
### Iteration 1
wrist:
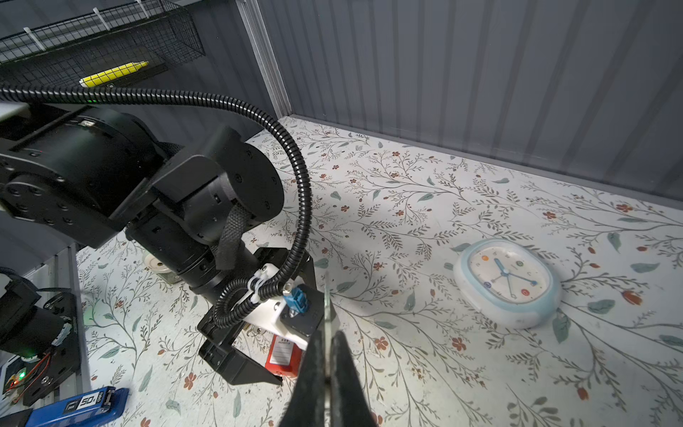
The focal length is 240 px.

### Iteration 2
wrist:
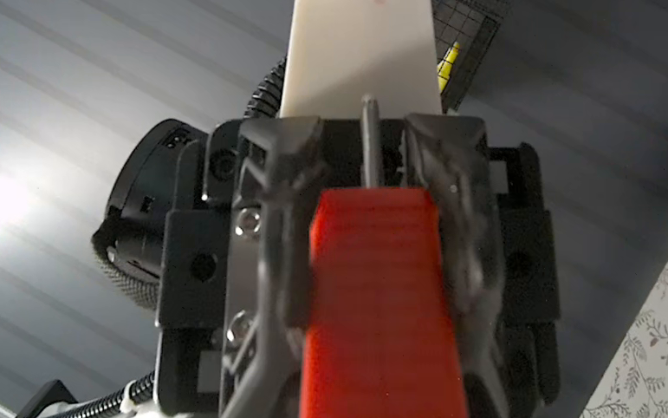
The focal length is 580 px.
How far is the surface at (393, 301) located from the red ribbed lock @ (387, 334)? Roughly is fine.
5 millimetres
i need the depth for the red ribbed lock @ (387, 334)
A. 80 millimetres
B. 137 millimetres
A. 80 millimetres
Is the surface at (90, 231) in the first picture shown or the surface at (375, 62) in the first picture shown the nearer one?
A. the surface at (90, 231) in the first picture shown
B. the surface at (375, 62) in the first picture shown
A. the surface at (90, 231) in the first picture shown
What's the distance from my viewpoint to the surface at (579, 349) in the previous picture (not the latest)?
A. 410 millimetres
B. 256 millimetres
B. 256 millimetres
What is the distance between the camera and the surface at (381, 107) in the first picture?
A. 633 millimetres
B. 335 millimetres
A. 633 millimetres
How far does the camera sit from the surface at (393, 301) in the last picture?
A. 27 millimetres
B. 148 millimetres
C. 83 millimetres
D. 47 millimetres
C. 83 millimetres
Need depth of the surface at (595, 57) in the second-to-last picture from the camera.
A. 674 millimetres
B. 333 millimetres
B. 333 millimetres
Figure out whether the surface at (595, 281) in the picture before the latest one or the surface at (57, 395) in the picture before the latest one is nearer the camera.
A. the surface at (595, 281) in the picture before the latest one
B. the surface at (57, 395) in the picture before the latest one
A. the surface at (595, 281) in the picture before the latest one
